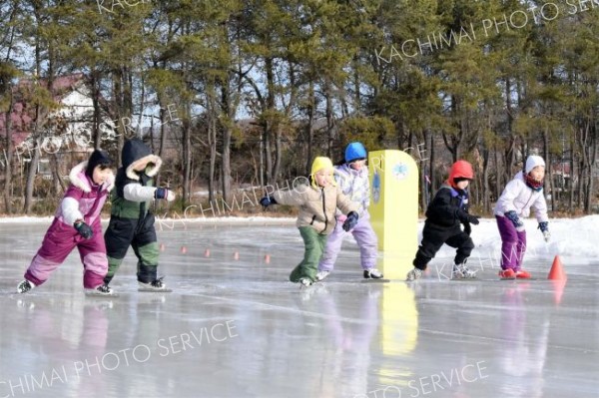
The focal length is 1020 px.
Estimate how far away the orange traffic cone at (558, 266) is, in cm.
1168.8
